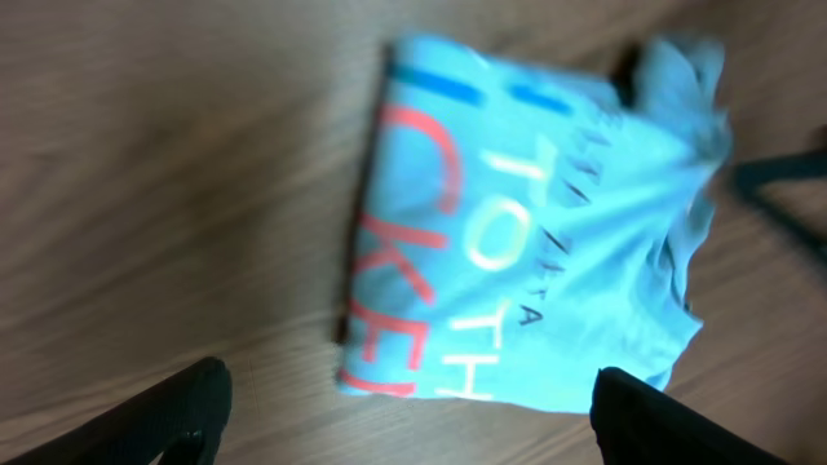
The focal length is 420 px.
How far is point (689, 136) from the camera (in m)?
0.243
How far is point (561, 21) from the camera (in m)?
0.227
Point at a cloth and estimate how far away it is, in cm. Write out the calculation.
Location: (535, 220)
Edge pixels: (522, 404), (551, 70)
Size in the image = √((551 - 522)² + (404 - 70)²) = 335 px
Physical size ≈ 20.3 cm
Depth = focal length × physical size / size in the image = 420 × 20.3 / 335 = 25.5 cm
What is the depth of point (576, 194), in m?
0.236
